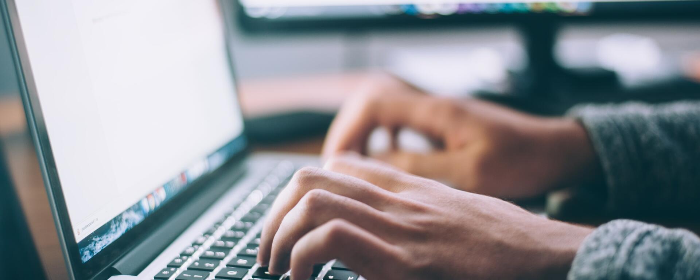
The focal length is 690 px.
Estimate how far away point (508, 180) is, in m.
0.644
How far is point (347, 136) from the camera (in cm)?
68.9
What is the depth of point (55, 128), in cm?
45.0
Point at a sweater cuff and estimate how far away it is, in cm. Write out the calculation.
Pixel: (611, 146)
Edge pixels: (600, 105), (625, 207)
Apparent size = sqrt((625 - 600)^2 + (207 - 105)^2) = 105 px
Physical size ≈ 9.5 cm
Distance from the camera = focal length * physical size / apparent size = 690 * 9.5 / 105 = 62.4 cm
